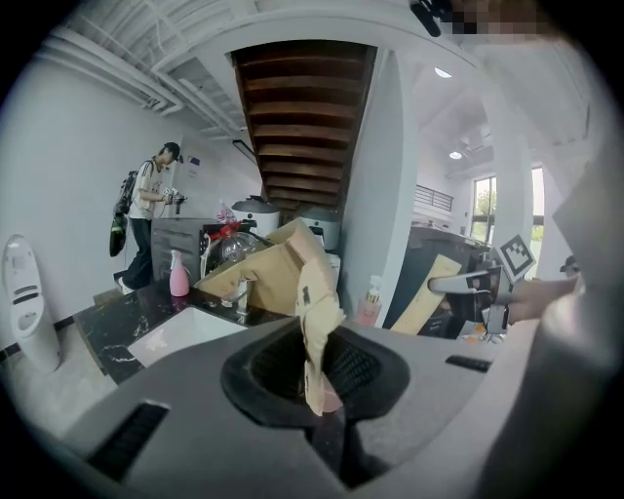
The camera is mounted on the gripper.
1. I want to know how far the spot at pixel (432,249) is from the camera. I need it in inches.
about 29.1 in
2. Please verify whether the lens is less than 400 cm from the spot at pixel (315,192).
yes
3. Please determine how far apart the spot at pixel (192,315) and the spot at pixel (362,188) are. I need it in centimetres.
about 174.4 cm
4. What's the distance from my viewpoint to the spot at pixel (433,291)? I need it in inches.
about 8.6 in
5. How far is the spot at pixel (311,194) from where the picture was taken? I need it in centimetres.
about 256.5 cm
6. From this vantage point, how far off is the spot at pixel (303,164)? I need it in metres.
about 2.031 m
